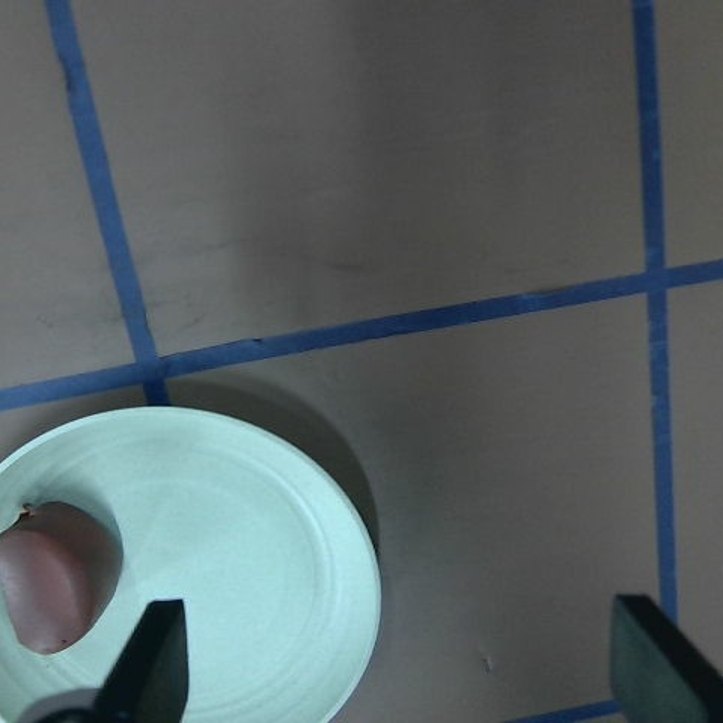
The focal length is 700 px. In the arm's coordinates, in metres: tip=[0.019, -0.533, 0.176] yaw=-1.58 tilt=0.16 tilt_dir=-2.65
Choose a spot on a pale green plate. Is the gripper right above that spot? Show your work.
Pale green plate: at (234, 526)
Going straight down, the gripper lands at: (337, 395)
Offset right in the picture ~ -0.050 m
Offset up in the picture ~ -0.064 m
Picture right, in the arm's axes = (cos(yaw), sin(yaw)) = (cos(-1.58), sin(-1.58)) = (-0.009, -1.000)
Picture up, in the arm's axes = (-sin(yaw), cos(yaw)) = (1.000, -0.009)
Move = offset right * picture right + offset up * picture up = -0.050 * (-0.009, -1.000) + (-0.064) * (1.000, -0.009) = (-0.064, 0.051) m
Goal = tip + move = (0.019, -0.533) + (-0.064, 0.051) = (-0.045, -0.482) m
Distance to move = sqrt((-0.064)**2 + 0.051**2) = 0.082 m
Lined up (within 0.02 m)? 0.082 >= 0.02, so no
